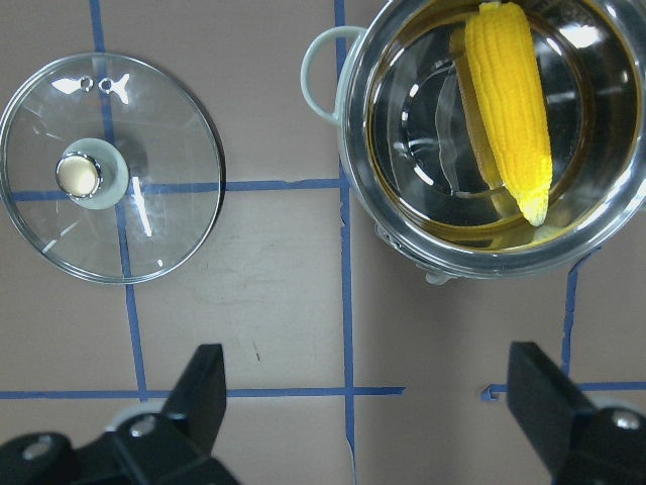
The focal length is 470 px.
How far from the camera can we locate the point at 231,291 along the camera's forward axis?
51.6 cm

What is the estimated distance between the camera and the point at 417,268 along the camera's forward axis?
0.505 metres

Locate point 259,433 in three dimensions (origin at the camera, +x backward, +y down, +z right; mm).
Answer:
(-555, 227, -84)

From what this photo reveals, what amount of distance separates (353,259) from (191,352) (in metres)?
0.213

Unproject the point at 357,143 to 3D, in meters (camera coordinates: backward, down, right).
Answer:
(-0.352, -0.072, 0.020)

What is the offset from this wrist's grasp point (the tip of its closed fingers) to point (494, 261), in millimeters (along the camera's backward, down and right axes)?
(-196, -23, 111)

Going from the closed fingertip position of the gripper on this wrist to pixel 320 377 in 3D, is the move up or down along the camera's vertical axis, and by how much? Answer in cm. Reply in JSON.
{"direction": "down", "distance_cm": 11.6}

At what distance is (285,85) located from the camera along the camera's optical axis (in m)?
0.466

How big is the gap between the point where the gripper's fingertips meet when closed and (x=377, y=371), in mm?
390

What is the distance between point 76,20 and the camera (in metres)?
0.459

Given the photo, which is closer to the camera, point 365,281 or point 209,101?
point 209,101

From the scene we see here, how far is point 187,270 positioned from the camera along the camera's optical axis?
51.2 centimetres

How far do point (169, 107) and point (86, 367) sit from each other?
31.0cm

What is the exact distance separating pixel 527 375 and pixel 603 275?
436mm

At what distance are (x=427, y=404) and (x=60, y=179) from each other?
1.464ft

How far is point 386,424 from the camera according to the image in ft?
1.793

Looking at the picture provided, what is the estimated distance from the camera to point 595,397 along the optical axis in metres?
0.530

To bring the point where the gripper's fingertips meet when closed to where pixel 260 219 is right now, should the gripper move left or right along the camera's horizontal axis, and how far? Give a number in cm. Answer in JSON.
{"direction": "left", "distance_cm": 8.6}

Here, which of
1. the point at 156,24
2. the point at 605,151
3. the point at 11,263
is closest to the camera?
the point at 605,151

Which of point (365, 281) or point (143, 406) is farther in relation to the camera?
point (143, 406)

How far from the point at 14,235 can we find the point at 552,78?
56.3 cm

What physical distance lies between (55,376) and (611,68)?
2.081 feet

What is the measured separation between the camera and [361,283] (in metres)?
0.509

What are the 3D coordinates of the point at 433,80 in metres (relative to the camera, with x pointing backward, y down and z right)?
(-0.437, -0.149, 0.095)

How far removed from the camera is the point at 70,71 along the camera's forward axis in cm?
46.8

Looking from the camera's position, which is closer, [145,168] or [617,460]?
[617,460]

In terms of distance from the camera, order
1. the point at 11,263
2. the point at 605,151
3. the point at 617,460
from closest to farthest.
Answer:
the point at 617,460, the point at 605,151, the point at 11,263
